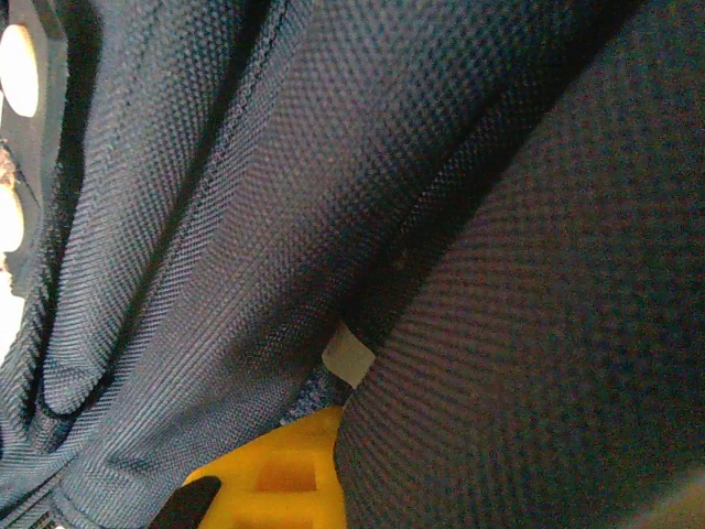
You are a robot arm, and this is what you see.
Query: What's the range from the camera to the spot at (174, 251)?
Options: 16.8 cm | 33.3 cm | 8.4 cm | 4.2 cm
Result: 8.4 cm
Query: What's the range from the camera to the spot at (191, 183)?
Options: 7.7 cm | 16.4 cm | 75.7 cm | 35.3 cm
Result: 7.7 cm
Query: What's the range from the camera to the spot at (590, 478)?
Options: 4.4 cm | 2.2 cm
Result: 4.4 cm
Query: What's the range from the camera to the spot at (297, 319)?
Options: 8.2 cm | 5.6 cm
Result: 8.2 cm
Query: What's the range from the camera to the spot at (359, 78)?
Options: 9.2 cm | 5.5 cm | 3.3 cm
Result: 5.5 cm
